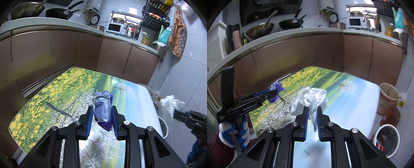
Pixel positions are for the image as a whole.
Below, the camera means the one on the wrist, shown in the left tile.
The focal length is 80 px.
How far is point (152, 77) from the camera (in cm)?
104.0
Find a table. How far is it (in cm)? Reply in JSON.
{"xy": [54, 98], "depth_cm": 28.6}
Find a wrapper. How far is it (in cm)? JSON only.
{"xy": [102, 109], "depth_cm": 11.3}
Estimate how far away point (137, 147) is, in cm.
4.6
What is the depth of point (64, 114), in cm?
24.1
